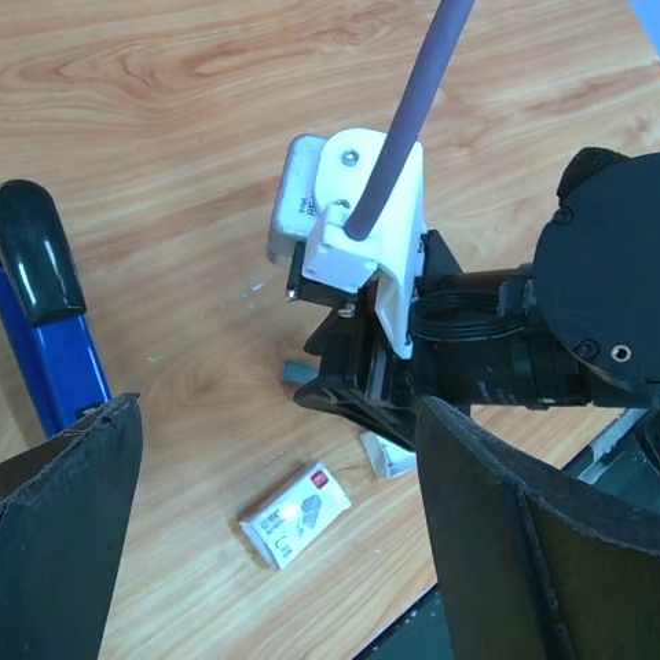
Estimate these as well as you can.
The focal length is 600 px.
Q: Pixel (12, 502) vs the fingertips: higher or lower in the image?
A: Lower.
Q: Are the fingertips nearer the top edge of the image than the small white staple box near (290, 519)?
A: Yes.
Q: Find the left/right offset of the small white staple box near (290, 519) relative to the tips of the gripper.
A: 0.5 cm to the right.
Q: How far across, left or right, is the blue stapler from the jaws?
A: 10.8 cm to the left.
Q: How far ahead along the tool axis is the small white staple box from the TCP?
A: Approximately 4.2 cm.
